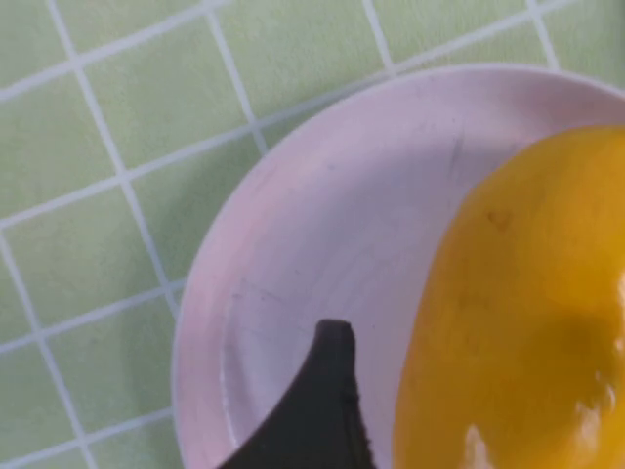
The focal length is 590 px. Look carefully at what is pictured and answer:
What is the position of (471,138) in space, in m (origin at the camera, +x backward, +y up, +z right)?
(-0.190, 0.035, 0.052)

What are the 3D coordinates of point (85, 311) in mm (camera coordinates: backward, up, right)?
(-209, -22, -79)

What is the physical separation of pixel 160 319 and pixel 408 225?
0.09 meters

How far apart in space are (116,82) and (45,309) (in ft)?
0.27

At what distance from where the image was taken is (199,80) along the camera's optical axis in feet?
0.66

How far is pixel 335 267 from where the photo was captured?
0.649 feet

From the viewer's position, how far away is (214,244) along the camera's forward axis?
0.597 feet

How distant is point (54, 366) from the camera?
0.693 ft

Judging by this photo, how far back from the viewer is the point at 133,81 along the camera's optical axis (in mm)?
203

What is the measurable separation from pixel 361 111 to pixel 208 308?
79 mm

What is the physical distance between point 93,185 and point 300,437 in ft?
0.53

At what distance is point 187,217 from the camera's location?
205mm

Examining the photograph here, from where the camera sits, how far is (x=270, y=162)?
0.599ft

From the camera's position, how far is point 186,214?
0.20 metres

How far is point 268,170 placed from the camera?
0.18m

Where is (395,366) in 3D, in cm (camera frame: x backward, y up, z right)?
(-19.9, -4.0, 2.9)

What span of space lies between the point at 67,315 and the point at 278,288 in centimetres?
7.6

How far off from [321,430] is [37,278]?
0.17m
